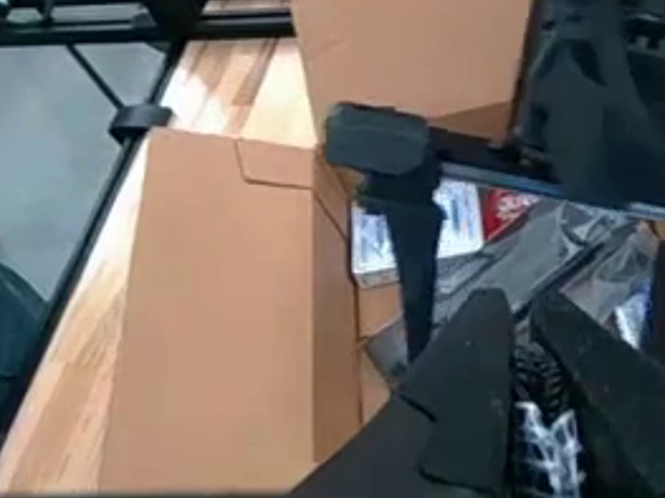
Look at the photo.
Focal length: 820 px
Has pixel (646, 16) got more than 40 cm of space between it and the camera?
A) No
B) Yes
A)
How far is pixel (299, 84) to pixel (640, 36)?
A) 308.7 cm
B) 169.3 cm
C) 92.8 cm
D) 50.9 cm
D)
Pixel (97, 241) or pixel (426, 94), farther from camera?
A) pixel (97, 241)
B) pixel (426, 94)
A)
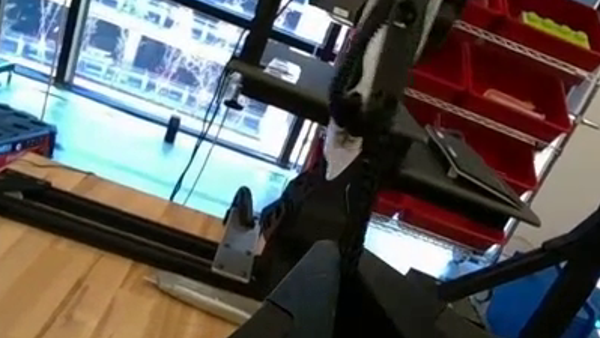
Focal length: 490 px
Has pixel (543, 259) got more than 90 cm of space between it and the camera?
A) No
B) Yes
A)
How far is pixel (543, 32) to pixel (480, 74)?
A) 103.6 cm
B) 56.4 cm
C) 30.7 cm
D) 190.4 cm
C)
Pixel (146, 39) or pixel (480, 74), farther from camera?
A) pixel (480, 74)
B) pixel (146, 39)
B)
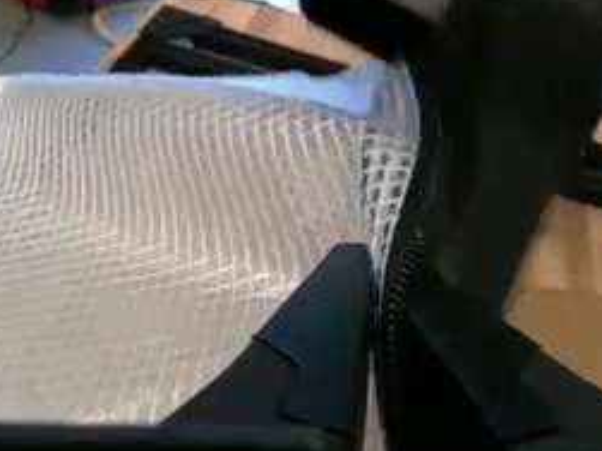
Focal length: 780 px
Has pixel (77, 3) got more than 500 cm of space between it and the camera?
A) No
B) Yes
A)
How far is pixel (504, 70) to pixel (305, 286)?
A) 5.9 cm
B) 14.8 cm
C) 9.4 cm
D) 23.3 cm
A)
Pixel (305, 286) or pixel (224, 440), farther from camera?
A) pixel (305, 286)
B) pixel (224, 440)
A)
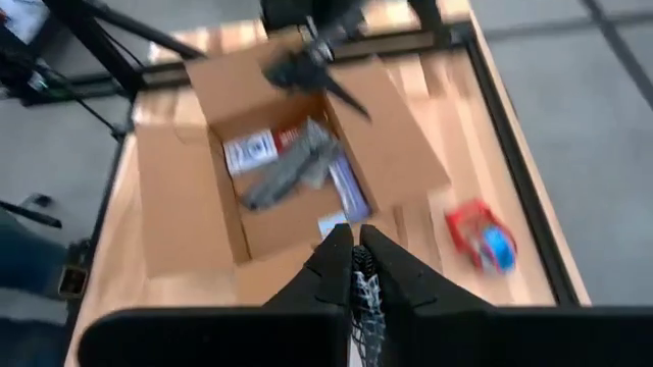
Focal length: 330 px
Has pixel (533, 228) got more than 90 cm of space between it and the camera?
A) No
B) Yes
A)
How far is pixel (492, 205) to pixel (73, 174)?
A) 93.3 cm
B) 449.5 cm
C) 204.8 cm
C)
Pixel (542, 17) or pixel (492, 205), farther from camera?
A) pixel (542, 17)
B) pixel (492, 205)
A)
